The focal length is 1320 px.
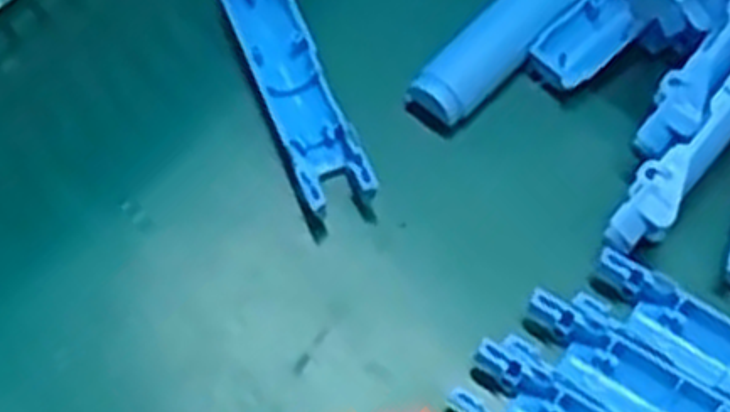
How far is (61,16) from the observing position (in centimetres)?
37.6

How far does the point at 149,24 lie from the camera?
384mm

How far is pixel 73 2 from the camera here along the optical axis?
377 millimetres

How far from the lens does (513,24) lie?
1.221 ft

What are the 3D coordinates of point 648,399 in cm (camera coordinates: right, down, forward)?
(7.0, 4.8, 32.8)

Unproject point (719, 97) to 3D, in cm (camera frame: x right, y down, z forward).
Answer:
(9.0, -2.8, 34.0)

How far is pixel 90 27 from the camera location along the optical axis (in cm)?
37.8

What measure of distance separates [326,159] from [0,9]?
10.2cm

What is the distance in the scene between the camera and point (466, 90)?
1.190 feet

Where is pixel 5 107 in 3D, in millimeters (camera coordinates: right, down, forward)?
(-100, -28, 366)

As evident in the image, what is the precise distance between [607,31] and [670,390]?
0.342ft

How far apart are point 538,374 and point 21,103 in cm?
16.2

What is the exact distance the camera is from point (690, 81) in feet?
1.135

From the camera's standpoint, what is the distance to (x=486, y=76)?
1.203 ft

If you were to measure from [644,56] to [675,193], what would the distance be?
5.6 cm

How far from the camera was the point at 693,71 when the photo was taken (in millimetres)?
346
